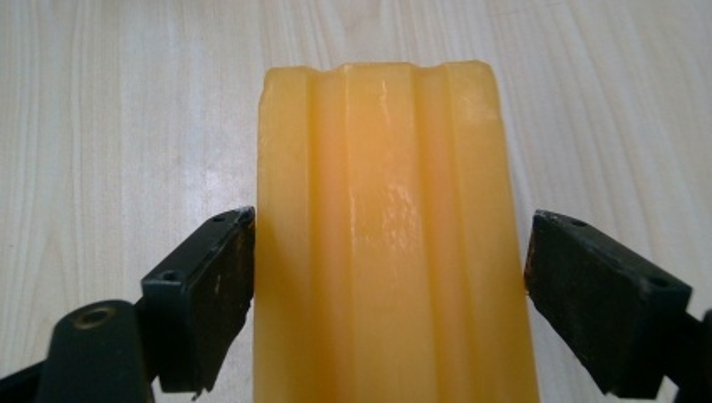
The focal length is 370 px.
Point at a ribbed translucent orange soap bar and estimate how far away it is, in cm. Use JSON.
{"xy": [392, 324], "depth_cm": 9.3}
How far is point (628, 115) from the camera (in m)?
0.194
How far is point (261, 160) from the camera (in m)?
0.104
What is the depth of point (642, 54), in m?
0.201
